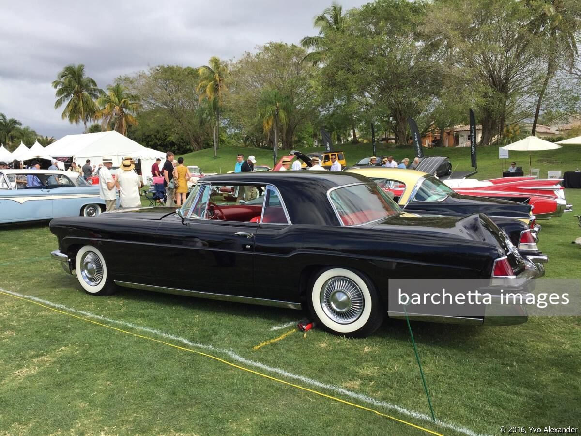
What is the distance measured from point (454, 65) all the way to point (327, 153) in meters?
12.1

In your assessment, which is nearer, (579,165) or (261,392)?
(261,392)

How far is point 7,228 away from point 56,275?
5634mm

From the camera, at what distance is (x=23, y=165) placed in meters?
28.6

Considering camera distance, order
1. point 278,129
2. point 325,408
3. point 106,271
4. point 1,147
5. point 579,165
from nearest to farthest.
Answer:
point 325,408 < point 106,271 < point 579,165 < point 1,147 < point 278,129

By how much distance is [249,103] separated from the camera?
144 ft

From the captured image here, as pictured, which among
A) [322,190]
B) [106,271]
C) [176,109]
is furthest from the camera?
[176,109]

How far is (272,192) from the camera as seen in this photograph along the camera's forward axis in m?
4.42

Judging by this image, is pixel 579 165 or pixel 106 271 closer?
pixel 106 271

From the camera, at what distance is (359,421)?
270cm

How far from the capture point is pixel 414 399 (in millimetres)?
2939

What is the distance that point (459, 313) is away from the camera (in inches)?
138

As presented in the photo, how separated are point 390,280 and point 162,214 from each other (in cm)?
280

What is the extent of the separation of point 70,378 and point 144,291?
2238 millimetres

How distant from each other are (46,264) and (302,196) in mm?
4967

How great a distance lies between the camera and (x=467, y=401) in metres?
2.89

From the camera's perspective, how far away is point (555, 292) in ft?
16.8

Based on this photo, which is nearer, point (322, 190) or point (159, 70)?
point (322, 190)

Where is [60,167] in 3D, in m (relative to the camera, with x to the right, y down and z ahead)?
(-11.58, -2.55, 22.58)

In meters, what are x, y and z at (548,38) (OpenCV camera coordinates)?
(17.21, -11.92, 29.86)

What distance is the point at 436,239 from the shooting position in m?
3.61

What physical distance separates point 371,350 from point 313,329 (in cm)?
65

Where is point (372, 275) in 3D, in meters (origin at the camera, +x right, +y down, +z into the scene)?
(0.69, 0.48, 3.74)
